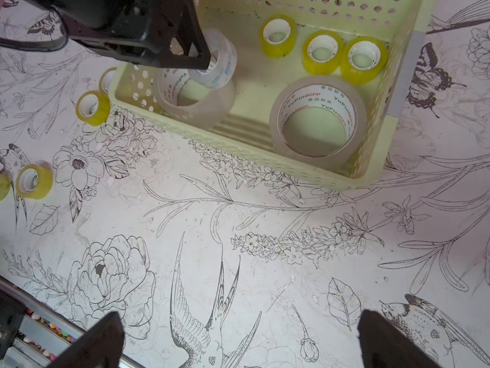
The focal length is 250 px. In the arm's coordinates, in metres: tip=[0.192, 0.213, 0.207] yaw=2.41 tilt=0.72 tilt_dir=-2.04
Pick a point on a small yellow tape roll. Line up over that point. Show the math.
Small yellow tape roll: pixel (93, 107)
Spot straight below the gripper: (282, 276)
Gap right in the image ≈ -0.286 m
Gap up in the image ≈ 0.229 m
Image right, in the arm's axes = (cos(yaw), sin(yaw)) = (cos(2.41), sin(2.41)) = (-0.744, 0.668)
Image up, in the arm's axes = (-sin(yaw), cos(yaw)) = (-0.668, -0.744)
Move = gap right × image right + gap up × image up = -0.286 × (-0.744, 0.668) + 0.229 × (-0.668, -0.744) = (0.060, -0.361) m
Target = tip + move = (0.192, 0.213) + (0.060, -0.361) = (0.252, -0.148) m
Length of the move = √(0.060² + (-0.361)²) = 0.366 m
Already lined up (within 0.02 m)? 0.366 ≥ 0.02, so no
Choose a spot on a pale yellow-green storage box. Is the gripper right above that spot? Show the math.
Pale yellow-green storage box: pixel (381, 3)
Spot straight below the gripper: (282, 276)
Gap right in the image ≈ 0.120 m
Gap up in the image ≈ 0.273 m
Image right, in the arm's axes = (cos(yaw), sin(yaw)) = (cos(2.41), sin(2.41)) = (-0.744, 0.668)
Image up, in the arm's axes = (-sin(yaw), cos(yaw)) = (-0.668, -0.744)
Move = gap right × image right + gap up × image up = 0.120 × (-0.744, 0.668) + 0.273 × (-0.668, -0.744) = (-0.272, -0.123) m
Target = tip + move = (0.192, 0.213) + (-0.272, -0.123) = (-0.080, 0.090) m
Length of the move = √((-0.272)² + (-0.123)²) = 0.299 m
Lined up (within 0.02 m)? 0.299 ≥ 0.02, so no
